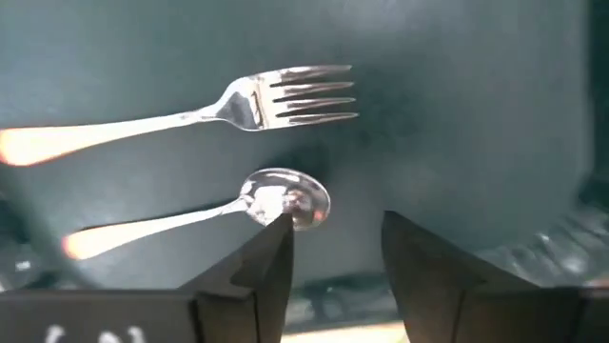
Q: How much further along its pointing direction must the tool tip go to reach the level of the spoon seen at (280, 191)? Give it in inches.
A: Along the gripper's pointing direction, the spoon seen at (280, 191) lies ahead of the fingertips by 1.6in.
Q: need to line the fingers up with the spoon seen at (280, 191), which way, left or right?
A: Aligning the TCP with the spoon seen at (280, 191) requires a shift to the left.
